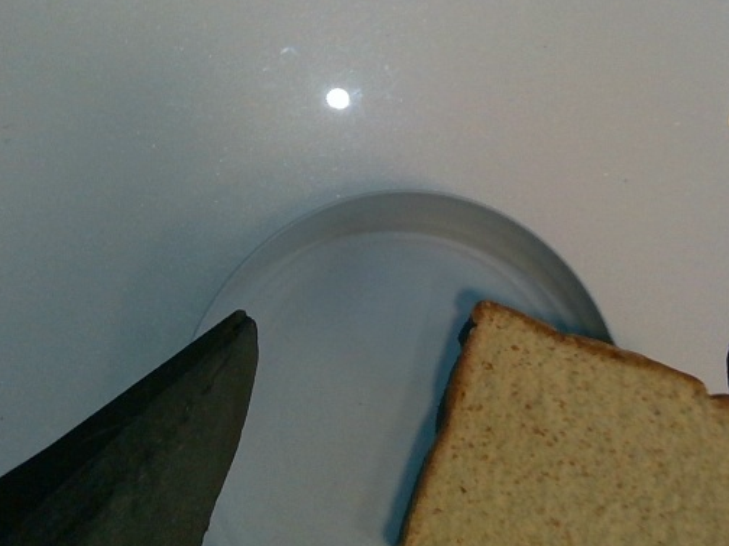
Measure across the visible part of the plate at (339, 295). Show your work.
Physical span: about 17.8 cm
Edges: (221, 501), (508, 220)
Span in pixels = sqrt((508 - 221)^2 + (501 - 220)^2) = 402 px
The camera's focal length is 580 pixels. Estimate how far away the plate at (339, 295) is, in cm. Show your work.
Depth = focal length * physical span / span in pixels = 580 * 17.8 / 402 = 25.7 cm
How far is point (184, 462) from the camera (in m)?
0.077
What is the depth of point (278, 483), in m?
0.239
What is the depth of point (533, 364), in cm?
26.1
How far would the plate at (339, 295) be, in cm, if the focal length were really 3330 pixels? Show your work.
Depth = focal length * physical span / span in pixels = 3330 * 17.8 / 402 = 147.4 cm
